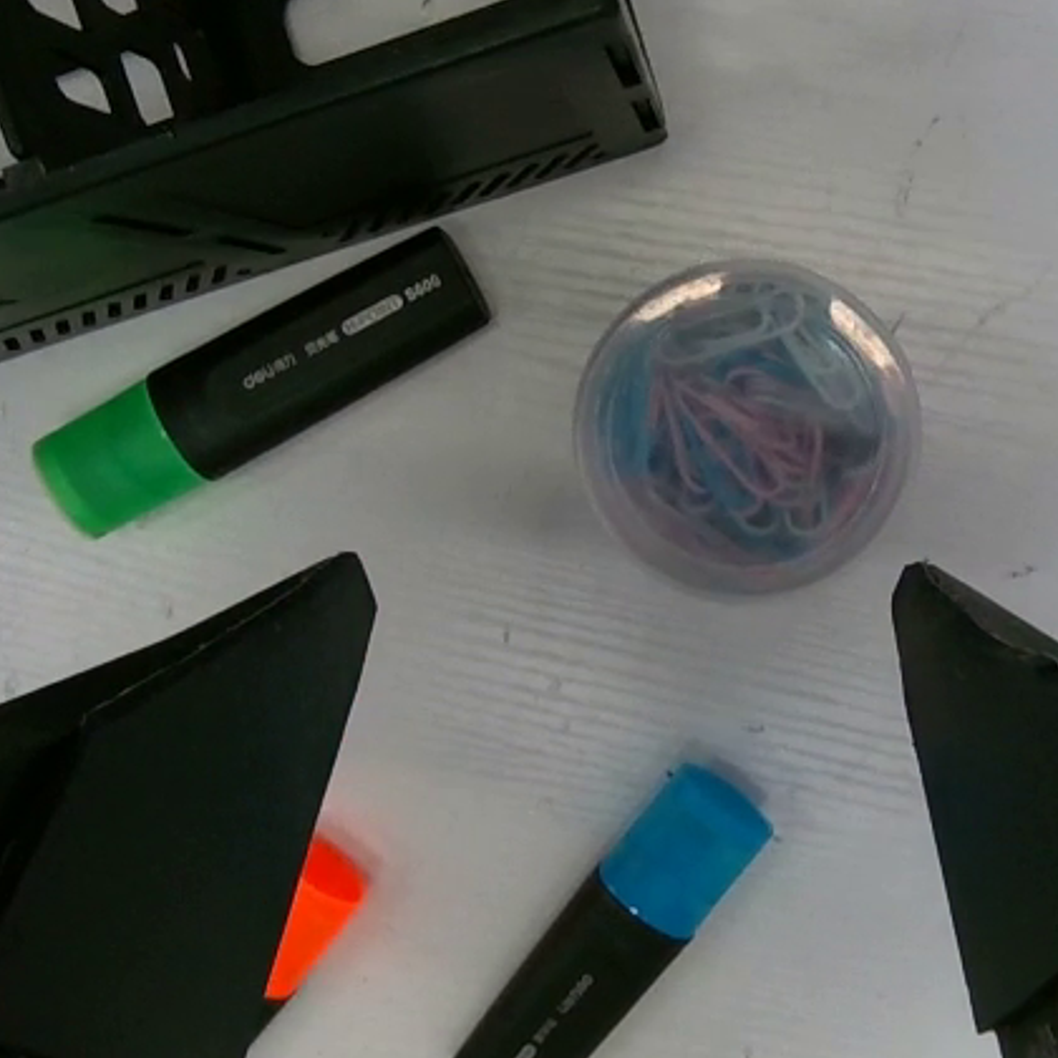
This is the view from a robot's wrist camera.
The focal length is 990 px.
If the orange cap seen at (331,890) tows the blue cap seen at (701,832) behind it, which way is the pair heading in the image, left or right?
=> left
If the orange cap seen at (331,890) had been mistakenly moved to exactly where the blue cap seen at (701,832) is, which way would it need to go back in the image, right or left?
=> left
